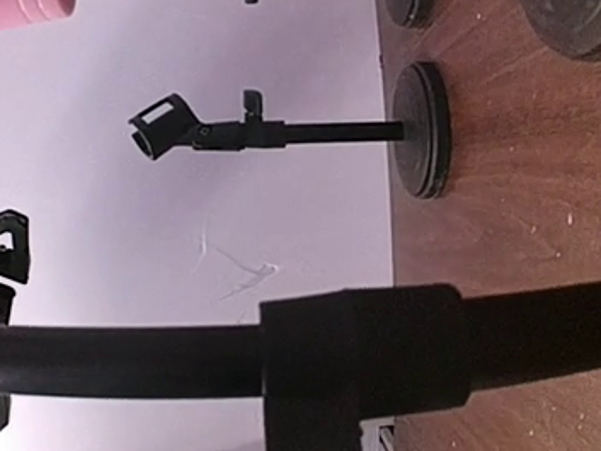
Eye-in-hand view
<question>Say the depth of pixel [545, 365]. (in millimetres)</question>
<answer>87</answer>
<question>Which is nearer to the camera, would you say: pixel [482, 138] or pixel [252, 199]?</question>
<answer>pixel [482, 138]</answer>
<question>How far does pixel [409, 324] lie from the point of view of this shot? (in millimetres)</question>
<answer>85</answer>
<question>Looking at this photo, what's the depth of pixel [446, 448]? (in millimetres)</question>
<answer>449</answer>
